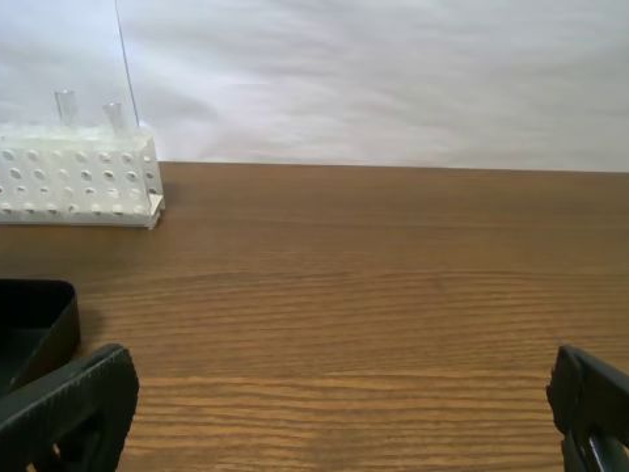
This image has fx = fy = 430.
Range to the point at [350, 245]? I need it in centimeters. about 45 cm
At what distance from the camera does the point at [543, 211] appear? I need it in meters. about 0.53 m
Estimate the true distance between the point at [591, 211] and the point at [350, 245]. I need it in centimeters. about 34 cm
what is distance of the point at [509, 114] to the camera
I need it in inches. about 23 in
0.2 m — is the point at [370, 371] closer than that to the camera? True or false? false
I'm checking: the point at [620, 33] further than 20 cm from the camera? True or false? true
